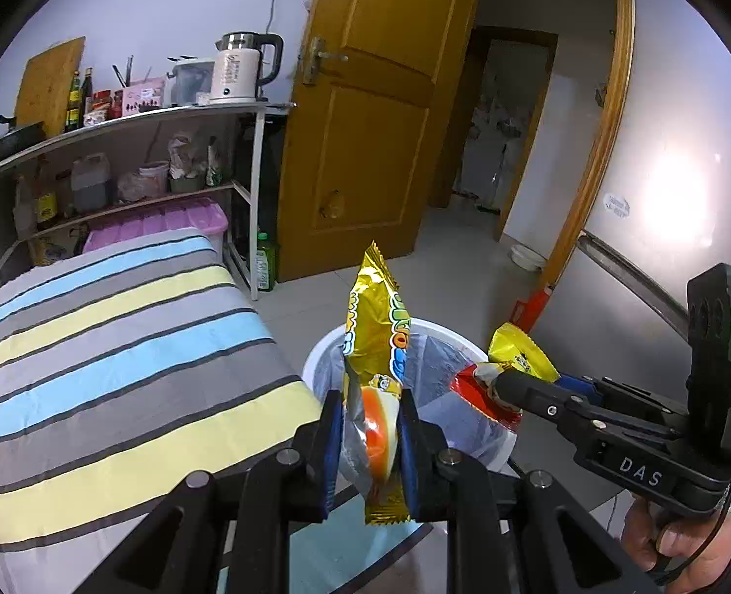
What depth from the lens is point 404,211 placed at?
147.6 cm

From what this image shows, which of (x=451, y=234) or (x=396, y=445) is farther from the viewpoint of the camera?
(x=451, y=234)

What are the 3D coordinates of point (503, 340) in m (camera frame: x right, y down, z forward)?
(0.082, 0.025, 0.163)

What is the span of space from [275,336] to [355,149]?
77.4 centimetres

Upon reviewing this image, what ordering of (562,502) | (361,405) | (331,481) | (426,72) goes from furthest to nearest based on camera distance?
(426,72) > (361,405) > (331,481) > (562,502)

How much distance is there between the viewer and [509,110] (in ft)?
8.91

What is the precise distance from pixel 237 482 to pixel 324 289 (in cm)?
121.6

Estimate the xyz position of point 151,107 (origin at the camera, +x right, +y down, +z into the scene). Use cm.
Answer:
(-59.4, -54.9, 55.5)

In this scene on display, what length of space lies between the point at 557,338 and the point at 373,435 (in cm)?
62.5

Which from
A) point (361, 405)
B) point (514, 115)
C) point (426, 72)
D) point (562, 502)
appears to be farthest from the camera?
point (514, 115)

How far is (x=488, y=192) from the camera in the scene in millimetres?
3248

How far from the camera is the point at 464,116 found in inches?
94.59

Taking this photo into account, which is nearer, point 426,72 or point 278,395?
point 278,395

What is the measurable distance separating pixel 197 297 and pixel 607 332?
686 millimetres

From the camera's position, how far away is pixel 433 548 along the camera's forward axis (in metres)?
0.14

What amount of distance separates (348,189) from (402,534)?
1.21 meters

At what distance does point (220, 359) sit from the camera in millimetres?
232

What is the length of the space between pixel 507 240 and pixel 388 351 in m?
2.53

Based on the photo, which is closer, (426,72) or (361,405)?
(361,405)

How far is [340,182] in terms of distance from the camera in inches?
45.16

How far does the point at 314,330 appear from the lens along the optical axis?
1059 millimetres

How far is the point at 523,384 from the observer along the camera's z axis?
0.450ft

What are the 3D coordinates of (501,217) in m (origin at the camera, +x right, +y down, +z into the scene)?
(1.148, -0.691, 2.311)
